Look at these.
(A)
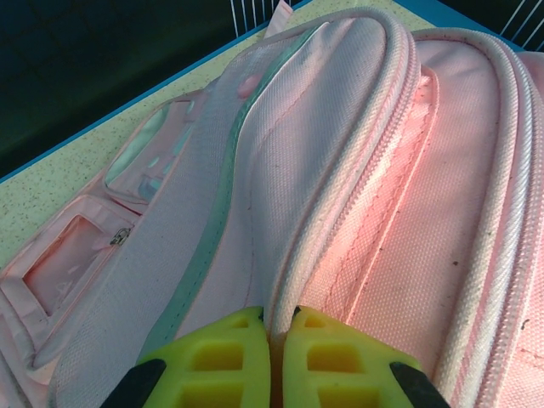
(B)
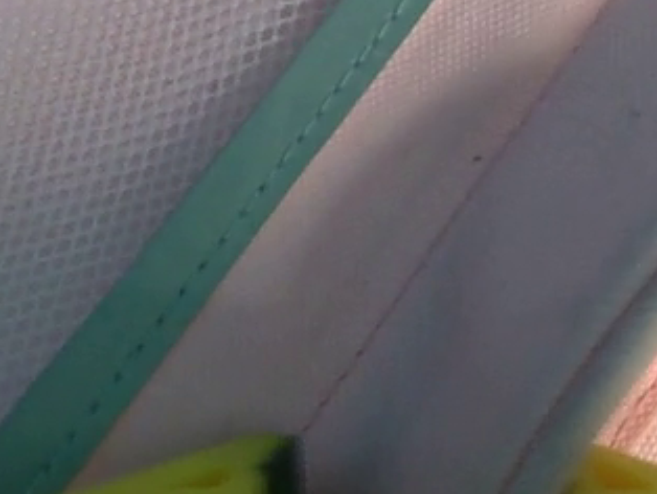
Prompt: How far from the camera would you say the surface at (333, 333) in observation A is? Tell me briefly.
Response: That's 7 cm.

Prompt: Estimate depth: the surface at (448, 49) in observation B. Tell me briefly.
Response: The depth is 9 cm.

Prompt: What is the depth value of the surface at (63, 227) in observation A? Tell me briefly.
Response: I'd say 36 cm.

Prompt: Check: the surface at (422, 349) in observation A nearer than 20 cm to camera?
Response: yes

